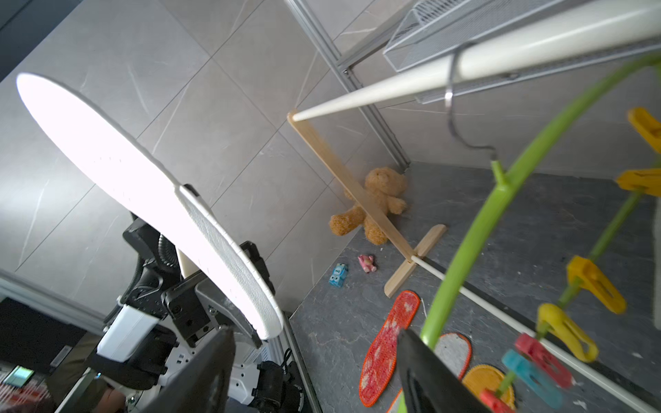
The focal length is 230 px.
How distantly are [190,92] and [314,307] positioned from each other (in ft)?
2.34

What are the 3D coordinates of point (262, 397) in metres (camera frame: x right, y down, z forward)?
(-0.118, 0.377, 0.491)

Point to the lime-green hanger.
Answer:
(475, 242)

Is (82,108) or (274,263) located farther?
(274,263)

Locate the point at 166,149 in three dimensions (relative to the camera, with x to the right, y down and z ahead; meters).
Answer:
(-0.429, -0.151, 0.656)

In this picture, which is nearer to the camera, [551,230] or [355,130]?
[551,230]

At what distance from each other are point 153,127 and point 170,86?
0.12 m

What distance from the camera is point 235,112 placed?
69.7cm

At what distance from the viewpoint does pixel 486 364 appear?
0.39 m

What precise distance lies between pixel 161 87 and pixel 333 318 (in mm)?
770

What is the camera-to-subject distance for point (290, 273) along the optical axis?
856mm

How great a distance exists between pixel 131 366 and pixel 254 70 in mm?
697

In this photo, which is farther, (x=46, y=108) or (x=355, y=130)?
(x=355, y=130)

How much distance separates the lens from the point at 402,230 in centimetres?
69.9

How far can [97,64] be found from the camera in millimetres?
577

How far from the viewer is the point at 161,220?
159 mm

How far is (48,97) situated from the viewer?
132mm

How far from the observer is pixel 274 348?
0.77m
